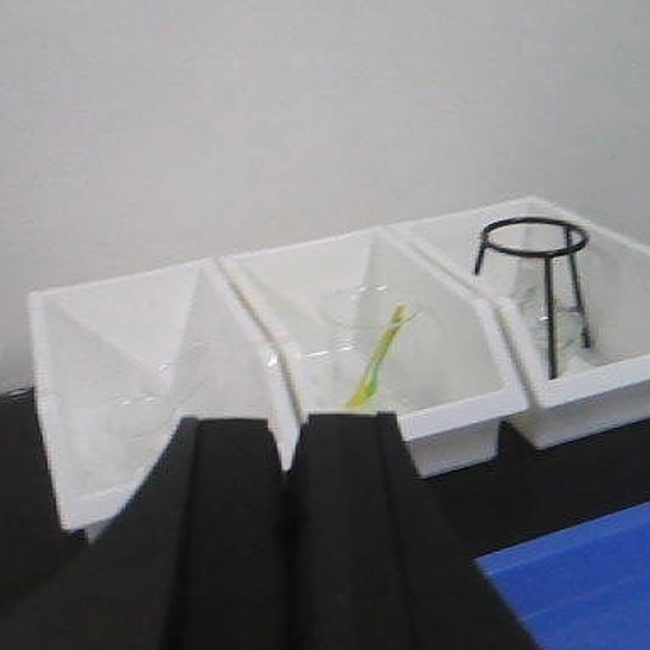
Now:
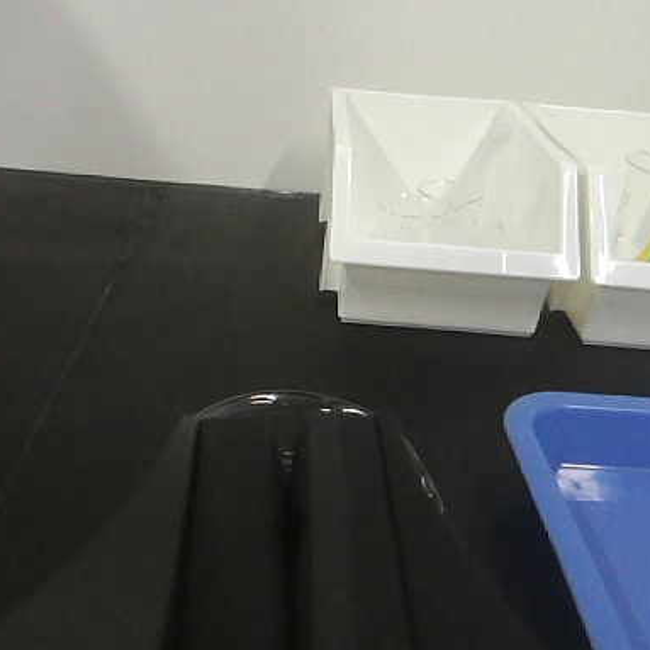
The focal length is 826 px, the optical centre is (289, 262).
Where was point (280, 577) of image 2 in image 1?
on the gripper
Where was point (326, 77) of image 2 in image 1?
[25, 269]
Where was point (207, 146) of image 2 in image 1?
out of view
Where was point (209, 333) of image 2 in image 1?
out of view
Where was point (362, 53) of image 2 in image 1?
[54, 242]
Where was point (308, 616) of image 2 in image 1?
on the gripper
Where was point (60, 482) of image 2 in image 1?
out of view
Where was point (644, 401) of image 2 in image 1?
hidden
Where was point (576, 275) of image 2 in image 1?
hidden
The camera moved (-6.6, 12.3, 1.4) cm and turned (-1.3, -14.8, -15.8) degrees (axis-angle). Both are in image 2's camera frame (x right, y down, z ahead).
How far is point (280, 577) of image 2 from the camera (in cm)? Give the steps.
In image 1: it moves with the camera, so can't triangulate
Depth by eye ≈ 8.2 cm
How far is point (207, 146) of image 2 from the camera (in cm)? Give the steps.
In image 1: out of view, so can't triangulate
Depth by eye ≈ 77.8 cm
